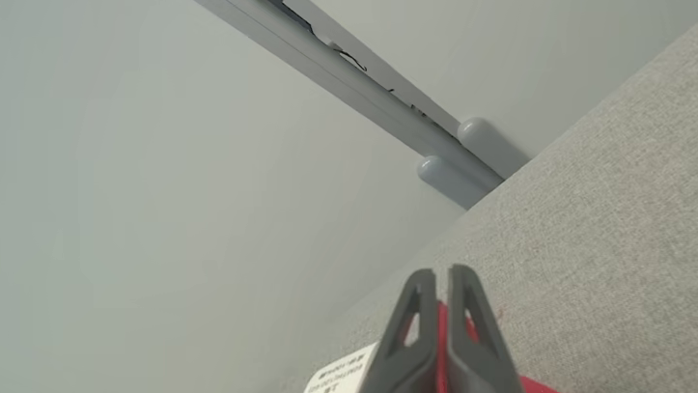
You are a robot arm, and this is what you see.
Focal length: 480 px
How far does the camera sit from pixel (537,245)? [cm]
About 21.0 cm
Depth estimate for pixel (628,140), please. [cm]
About 20.0 cm
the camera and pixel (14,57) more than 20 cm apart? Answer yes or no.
Yes
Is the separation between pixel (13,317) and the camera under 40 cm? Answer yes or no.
No
